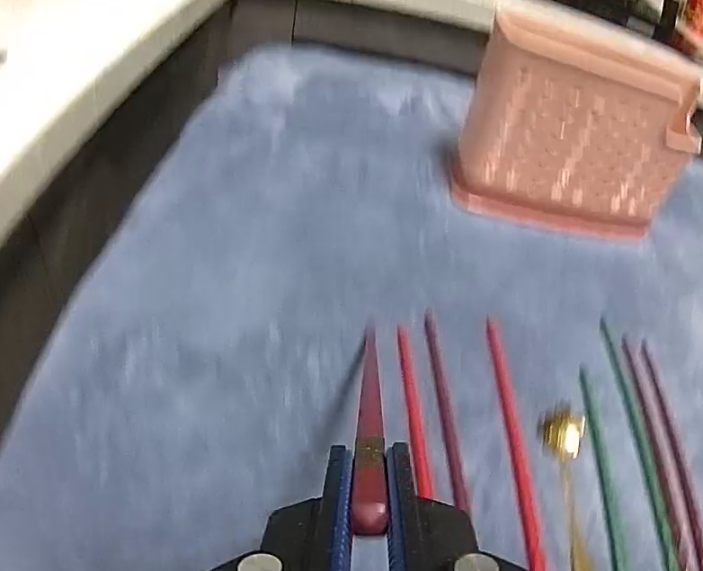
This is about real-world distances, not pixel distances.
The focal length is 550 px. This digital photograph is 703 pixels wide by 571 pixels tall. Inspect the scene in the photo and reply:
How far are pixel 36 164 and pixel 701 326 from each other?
1.680 ft

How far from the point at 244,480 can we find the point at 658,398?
272 mm

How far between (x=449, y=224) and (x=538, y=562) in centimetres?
25.1

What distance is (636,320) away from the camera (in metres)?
0.38

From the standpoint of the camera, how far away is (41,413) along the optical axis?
0.855ft

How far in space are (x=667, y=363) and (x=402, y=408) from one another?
8.16 inches

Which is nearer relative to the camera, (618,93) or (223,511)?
(223,511)

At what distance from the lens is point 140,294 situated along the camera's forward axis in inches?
12.76

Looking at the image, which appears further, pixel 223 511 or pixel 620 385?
pixel 620 385

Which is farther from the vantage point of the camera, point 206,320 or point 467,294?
point 467,294

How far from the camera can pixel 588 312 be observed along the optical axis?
37.2cm

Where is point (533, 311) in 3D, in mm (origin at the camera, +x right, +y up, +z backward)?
(124, -17, -364)

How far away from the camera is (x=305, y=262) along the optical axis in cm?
36.1

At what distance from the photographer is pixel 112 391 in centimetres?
27.7

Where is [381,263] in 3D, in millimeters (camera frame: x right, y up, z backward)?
(20, 15, -371)

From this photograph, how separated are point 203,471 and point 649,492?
255mm

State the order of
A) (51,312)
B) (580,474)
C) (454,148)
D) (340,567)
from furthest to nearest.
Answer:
(454,148) > (51,312) > (580,474) > (340,567)

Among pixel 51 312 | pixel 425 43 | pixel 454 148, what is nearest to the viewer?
pixel 51 312

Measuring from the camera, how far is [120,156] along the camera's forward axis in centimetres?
48.4

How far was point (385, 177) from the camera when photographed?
437mm

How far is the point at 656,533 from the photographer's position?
26.1cm

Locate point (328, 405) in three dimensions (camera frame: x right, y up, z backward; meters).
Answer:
(-0.013, -0.064, -0.293)

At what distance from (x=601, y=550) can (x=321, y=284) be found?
0.23 meters
